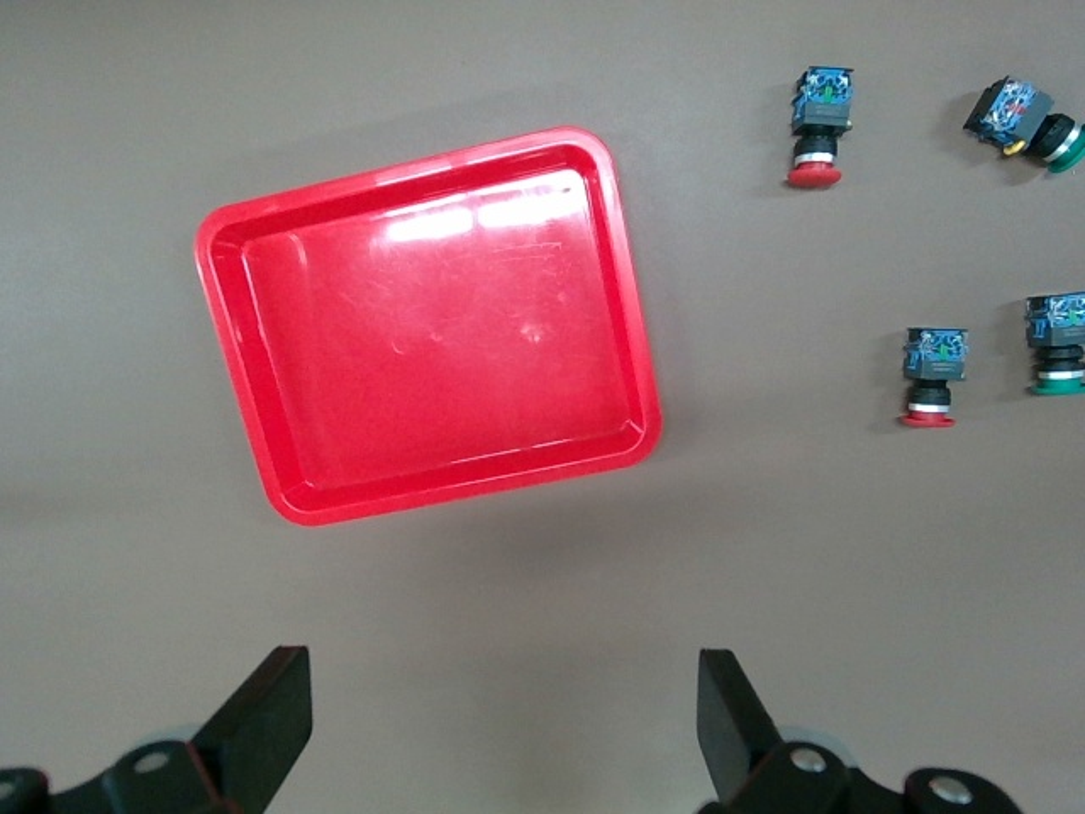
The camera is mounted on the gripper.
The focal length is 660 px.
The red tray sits 53.8cm from the camera.
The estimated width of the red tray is 33.1cm.
